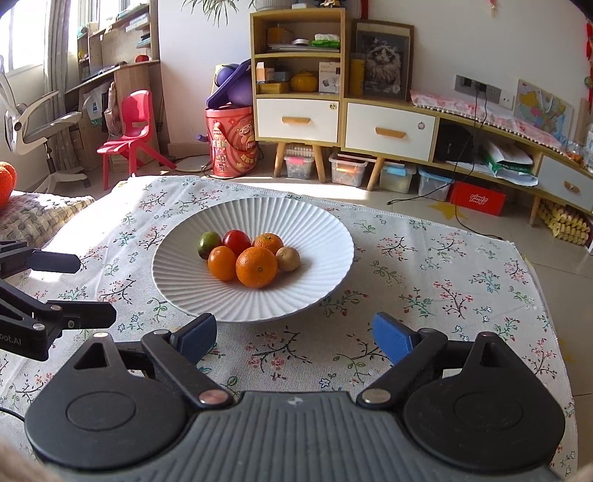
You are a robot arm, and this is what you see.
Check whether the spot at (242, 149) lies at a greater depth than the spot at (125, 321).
Yes

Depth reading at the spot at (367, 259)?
327 mm

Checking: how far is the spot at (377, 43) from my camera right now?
933 mm

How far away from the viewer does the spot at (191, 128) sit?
1499 mm

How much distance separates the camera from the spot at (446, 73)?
932 mm

